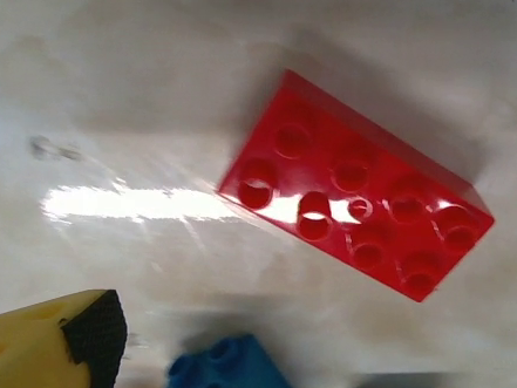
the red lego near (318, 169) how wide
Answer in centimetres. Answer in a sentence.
Side to side, the width of the red lego near (318, 169) is about 3.4cm.
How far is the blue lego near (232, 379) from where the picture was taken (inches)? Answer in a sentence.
In this image, the depth of the blue lego near (232, 379) is roughly 5.3in.
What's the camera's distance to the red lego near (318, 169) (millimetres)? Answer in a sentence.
The red lego near (318, 169) sits 108mm from the camera.
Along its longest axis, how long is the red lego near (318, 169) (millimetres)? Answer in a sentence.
The object referred to as the red lego near (318, 169) is roughly 60mm long.
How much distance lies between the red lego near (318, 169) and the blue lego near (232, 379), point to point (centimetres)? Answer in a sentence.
The Euclidean distance from the red lego near (318, 169) to the blue lego near (232, 379) measures 7.4cm.
